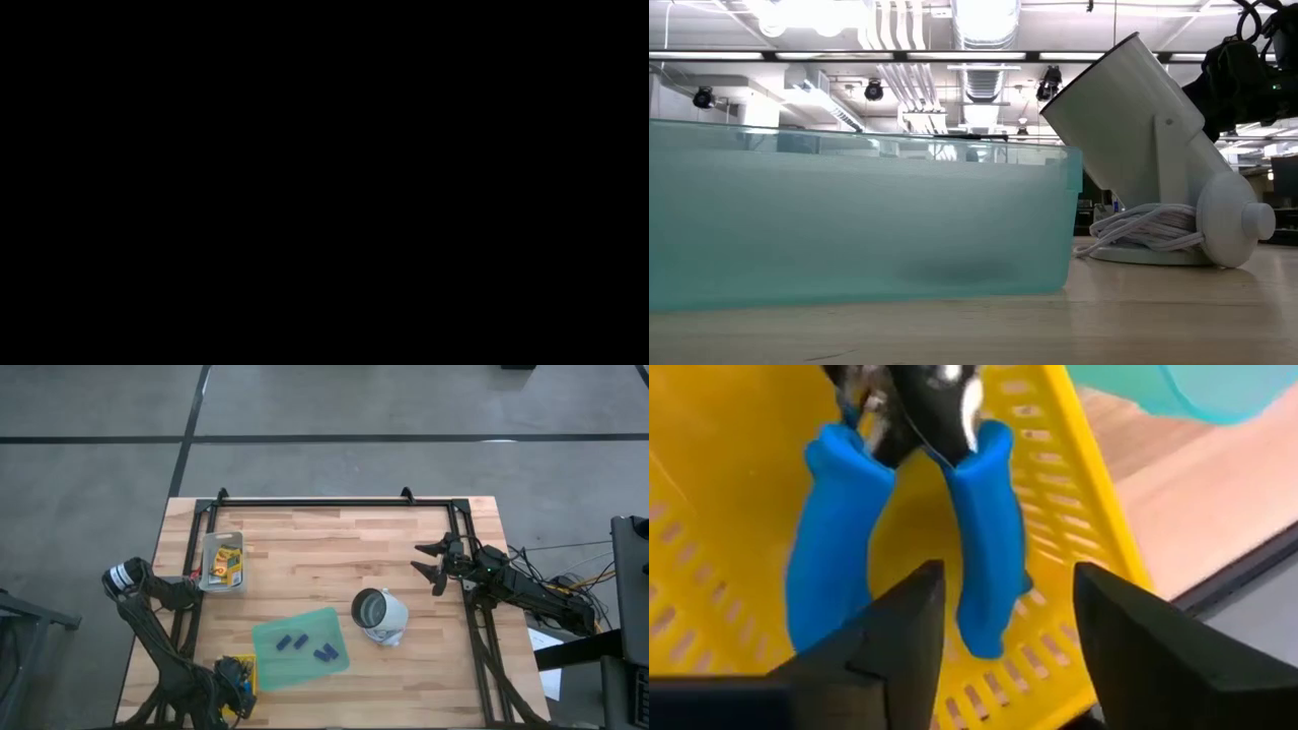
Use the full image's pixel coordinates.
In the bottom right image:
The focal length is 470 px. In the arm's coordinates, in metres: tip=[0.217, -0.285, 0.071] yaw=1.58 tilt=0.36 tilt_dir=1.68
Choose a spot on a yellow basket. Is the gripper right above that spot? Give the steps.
Yellow basket: at (662, 450)
Spot straight below the gripper: (934, 501)
Offset right in the image ≈ -0.081 m
Offset up in the image ≈ 0.023 m
Image right, in the arm's axes = (cos(yaw), sin(yaw)) = (cos(1.58), sin(1.58)) = (-0.009, 1.000)
Image up, in the arm's axes = (-sin(yaw), cos(yaw)) = (-1.000, -0.009)
Move = offset right × image right + offset up × image up = -0.081 × (-0.009, 1.000) + 0.023 × (-1.000, -0.009) = (-0.022, -0.081) m
Goal = tip + move = (0.217, -0.285) + (-0.022, -0.081) = (0.195, -0.366) m
Length of the move = √((-0.022)² + (-0.081)²) = 0.084 m
Lined up (within 0.02 m)? 0.084 ≥ 0.02, so no
